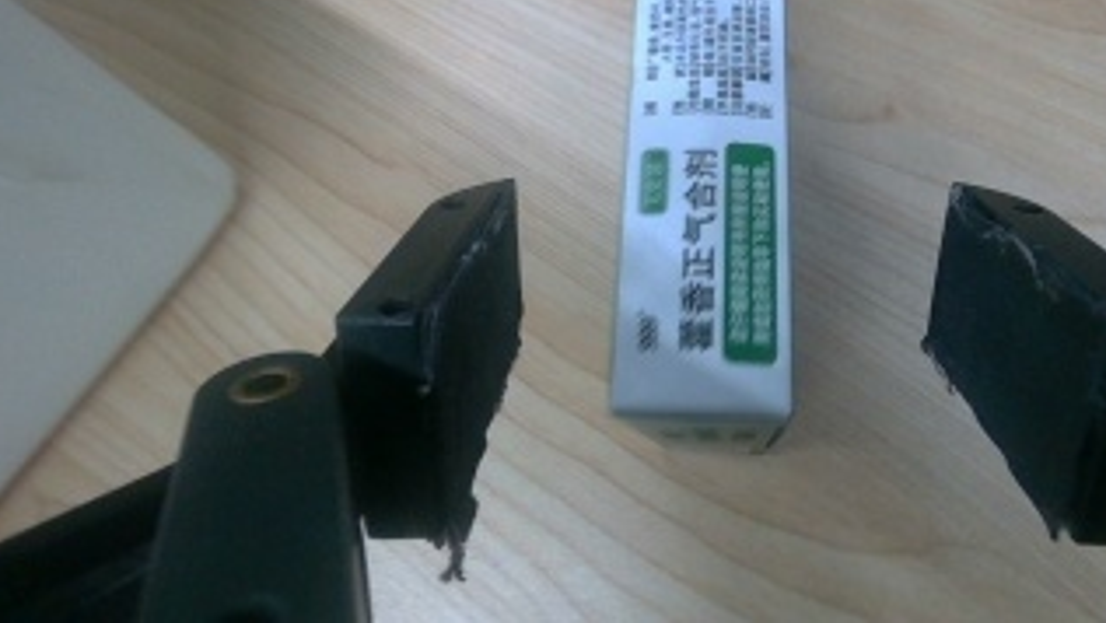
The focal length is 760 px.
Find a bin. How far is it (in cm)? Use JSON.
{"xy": [36, 243], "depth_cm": 17.4}
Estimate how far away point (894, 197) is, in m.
0.219
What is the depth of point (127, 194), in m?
0.190
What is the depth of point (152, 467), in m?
0.206
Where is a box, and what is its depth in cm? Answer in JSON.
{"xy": [708, 117], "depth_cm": 12.8}
